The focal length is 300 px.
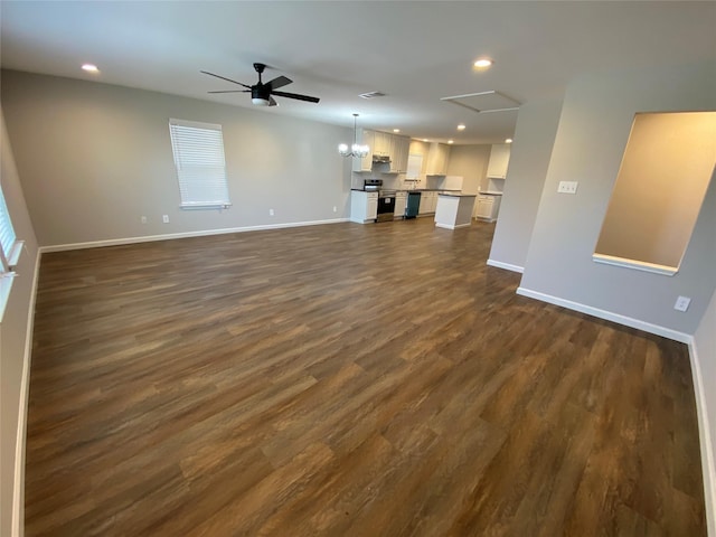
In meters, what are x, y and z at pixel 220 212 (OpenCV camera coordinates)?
(-2.69, -1.11, 5.82)

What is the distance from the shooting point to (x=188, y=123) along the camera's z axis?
500 centimetres

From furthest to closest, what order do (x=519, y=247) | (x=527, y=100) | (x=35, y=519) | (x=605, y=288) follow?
(x=519, y=247) → (x=527, y=100) → (x=605, y=288) → (x=35, y=519)

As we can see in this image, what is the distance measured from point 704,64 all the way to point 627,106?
48 centimetres

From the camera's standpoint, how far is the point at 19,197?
3.52m

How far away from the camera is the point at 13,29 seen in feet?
8.00

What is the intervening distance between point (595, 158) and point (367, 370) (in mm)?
3037

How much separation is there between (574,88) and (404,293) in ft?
8.83

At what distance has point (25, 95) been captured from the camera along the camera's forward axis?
3.77 m

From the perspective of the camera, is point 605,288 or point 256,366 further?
point 605,288

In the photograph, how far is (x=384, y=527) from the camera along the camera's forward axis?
1.23 m

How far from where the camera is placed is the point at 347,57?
2.73 metres

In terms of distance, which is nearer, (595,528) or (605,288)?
(595,528)

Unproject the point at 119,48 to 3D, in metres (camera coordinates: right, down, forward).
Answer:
(-2.28, -2.10, 2.83)

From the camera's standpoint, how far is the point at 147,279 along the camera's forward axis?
11.7 ft

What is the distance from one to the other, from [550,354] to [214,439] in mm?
2550

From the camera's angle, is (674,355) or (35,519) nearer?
(35,519)

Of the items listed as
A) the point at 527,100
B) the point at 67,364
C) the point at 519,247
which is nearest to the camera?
the point at 67,364

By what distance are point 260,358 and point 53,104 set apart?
185 inches

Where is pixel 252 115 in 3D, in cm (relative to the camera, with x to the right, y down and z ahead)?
(-204, -294, 572)

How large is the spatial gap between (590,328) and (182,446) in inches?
139

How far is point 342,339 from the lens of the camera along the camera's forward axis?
8.32 ft

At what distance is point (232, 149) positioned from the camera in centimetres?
562
